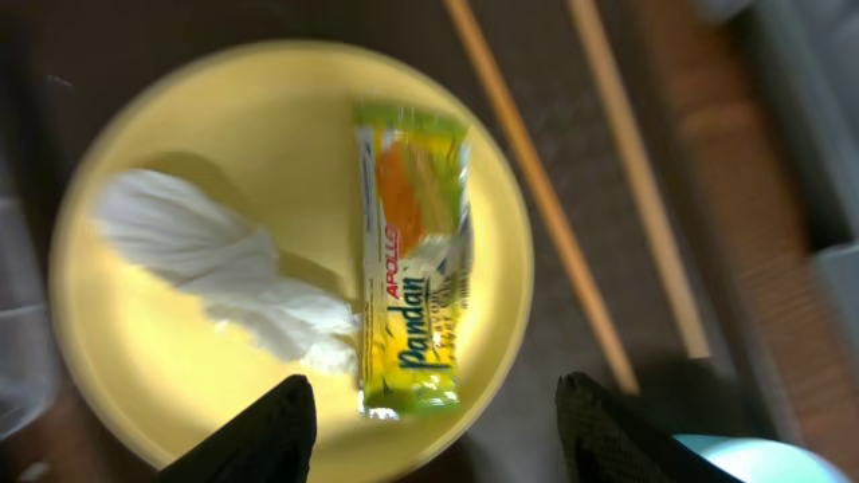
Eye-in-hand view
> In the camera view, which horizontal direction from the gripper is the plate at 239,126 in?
left
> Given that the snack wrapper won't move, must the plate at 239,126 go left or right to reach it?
right
